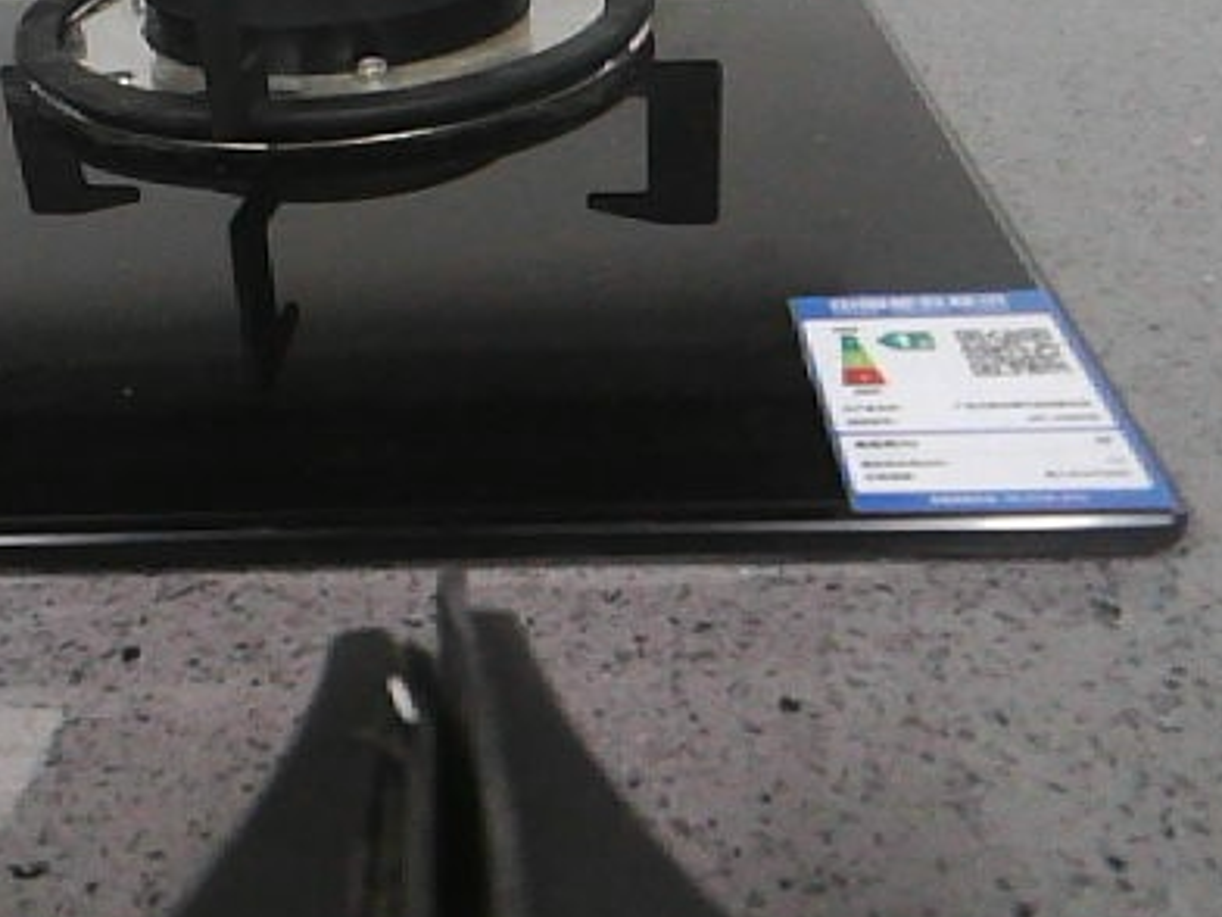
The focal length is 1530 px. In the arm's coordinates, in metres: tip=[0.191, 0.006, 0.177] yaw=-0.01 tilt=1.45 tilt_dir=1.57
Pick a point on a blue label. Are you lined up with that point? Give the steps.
Blue label: at (967, 407)
Spot straight below the gripper: below the picture
Offset right in the picture ≈ 0.084 m
Offset up in the picture ≈ 0.128 m
Picture right, in the arm's axes = (cos(yaw), sin(yaw)) = (cos(-0.01), sin(-0.01)) = (1.000, -0.010)
Picture up, in the arm's axes = (-sin(yaw), cos(yaw)) = (0.010, 1.000)
Move = offset right × picture right + offset up × picture up = 0.084 × (1.000, -0.010) + 0.128 × (0.010, 1.000) = (0.085, 0.127) m
Goal = tip + move = (0.191, 0.006) + (0.085, 0.127) = (0.276, 0.133) m
Length of the move = √(0.085² + 0.127²) = 0.153 m
Lined up (within 0.02 m)? 0.153 ≥ 0.02, so no
